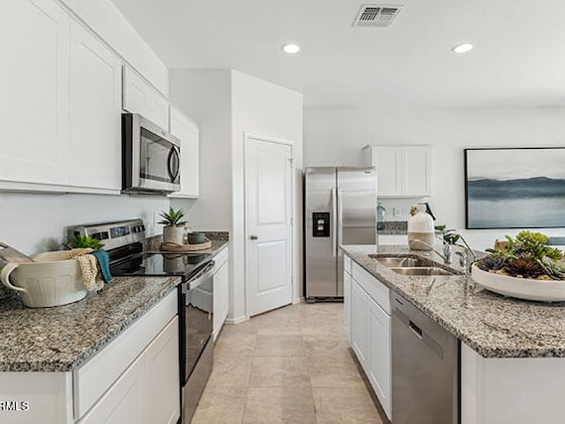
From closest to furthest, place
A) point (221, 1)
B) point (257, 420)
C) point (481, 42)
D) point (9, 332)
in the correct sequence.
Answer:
point (9, 332) < point (257, 420) < point (221, 1) < point (481, 42)

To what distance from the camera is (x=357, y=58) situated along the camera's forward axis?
3.62 m

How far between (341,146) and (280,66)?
2068 mm

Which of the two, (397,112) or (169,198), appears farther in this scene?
(397,112)

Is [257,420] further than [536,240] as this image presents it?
Yes

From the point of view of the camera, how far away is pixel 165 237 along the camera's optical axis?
301 centimetres

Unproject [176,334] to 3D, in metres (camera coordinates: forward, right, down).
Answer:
(1.93, -0.56, 0.64)

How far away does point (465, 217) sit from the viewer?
18.4ft

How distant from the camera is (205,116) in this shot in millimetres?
3880

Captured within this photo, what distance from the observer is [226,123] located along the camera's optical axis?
3860 mm

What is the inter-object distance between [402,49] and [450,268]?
2204 millimetres

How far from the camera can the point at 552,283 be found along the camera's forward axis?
1383 millimetres

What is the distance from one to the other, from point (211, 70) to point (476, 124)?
13.4 ft

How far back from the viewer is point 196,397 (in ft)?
7.34

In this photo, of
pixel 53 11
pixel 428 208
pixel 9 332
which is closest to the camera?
pixel 9 332

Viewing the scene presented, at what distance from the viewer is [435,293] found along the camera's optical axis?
1.62 metres

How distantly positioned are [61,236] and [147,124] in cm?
80

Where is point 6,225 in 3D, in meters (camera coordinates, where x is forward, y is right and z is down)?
(1.59, -1.21, 0.06)

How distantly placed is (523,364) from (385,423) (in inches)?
51.3

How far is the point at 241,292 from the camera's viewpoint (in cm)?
399

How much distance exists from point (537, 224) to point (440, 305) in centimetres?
521

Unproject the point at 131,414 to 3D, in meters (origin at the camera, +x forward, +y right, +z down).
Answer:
(1.35, -0.56, 0.75)

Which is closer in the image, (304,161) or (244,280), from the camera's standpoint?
(244,280)
